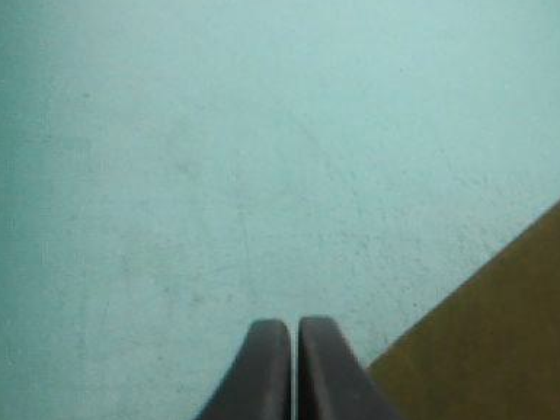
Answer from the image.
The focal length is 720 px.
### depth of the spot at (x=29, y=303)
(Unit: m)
0.362 m

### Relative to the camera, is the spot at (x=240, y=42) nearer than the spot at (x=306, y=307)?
no

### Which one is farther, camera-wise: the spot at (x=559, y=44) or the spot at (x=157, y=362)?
the spot at (x=559, y=44)

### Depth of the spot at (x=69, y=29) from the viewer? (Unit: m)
0.465 m

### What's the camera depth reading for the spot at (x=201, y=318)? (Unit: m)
0.386 m

